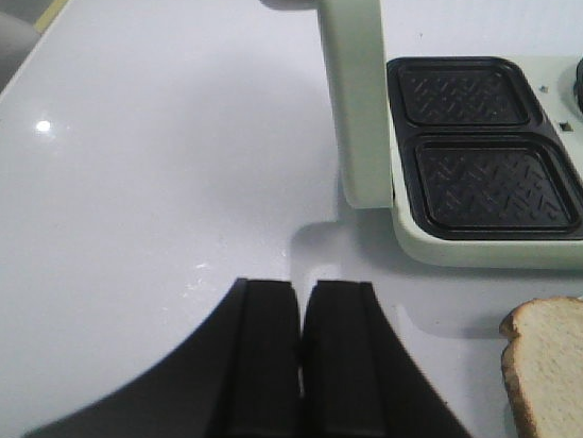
The range from the camera to the surface at [173, 117] is 57.7cm.
The surface at [556, 249] lies at a distance from the surface at [9, 381] of about 39.2cm.
The surface at [305, 161] lies at roughly 52.2cm from the camera.
The distance between the camera and the surface at [289, 231] comes out to 45.7cm.
A string stretched from the surface at [465, 197] to the surface at [173, 117] would measure 33.1cm.
The real-world distance between the surface at [305, 161] and the surface at [475, 96] is approximately 17.6cm.
From the look of it, the surface at [475, 96] is 49.7cm from the camera.
